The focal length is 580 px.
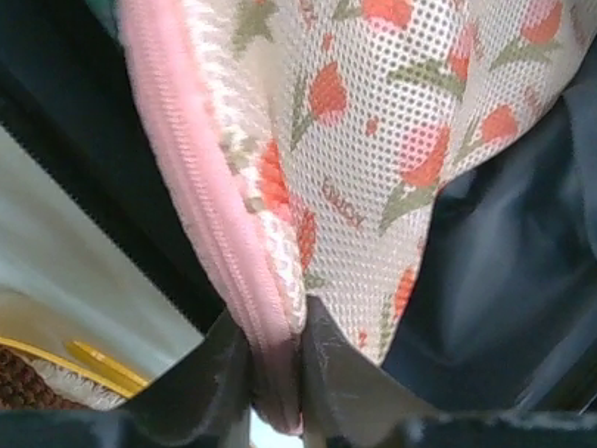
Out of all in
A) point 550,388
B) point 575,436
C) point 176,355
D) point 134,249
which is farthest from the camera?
point 176,355

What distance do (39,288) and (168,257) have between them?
5.18 inches

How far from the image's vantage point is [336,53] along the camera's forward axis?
0.172 metres

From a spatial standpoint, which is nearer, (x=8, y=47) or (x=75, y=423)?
(x=75, y=423)

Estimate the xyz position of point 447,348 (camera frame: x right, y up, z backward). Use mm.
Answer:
(66, -55, -257)

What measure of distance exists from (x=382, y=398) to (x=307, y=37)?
4.47 inches

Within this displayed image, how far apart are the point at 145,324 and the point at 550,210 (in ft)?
0.655

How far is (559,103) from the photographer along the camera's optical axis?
0.279 metres

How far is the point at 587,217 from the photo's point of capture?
0.258 metres

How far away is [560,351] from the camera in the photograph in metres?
0.231

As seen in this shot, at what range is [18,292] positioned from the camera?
254 millimetres

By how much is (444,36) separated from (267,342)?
118 millimetres

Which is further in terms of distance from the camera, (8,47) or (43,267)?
(43,267)

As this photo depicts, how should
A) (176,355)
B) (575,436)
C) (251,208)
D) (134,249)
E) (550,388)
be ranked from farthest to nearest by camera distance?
(176,355) > (550,388) > (134,249) > (251,208) > (575,436)

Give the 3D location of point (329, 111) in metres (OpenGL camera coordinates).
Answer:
(0.009, 0.034, -0.173)

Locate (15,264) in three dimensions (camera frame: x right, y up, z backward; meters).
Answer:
(-0.127, -0.018, -0.252)

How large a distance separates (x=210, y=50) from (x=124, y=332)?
196 mm

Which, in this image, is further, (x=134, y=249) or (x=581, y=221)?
(x=581, y=221)

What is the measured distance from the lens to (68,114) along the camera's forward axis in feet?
0.513

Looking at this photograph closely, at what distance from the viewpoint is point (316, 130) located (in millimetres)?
172

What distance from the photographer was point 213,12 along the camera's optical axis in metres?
0.110

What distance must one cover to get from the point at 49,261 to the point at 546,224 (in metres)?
0.230

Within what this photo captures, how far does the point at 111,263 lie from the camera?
0.878ft
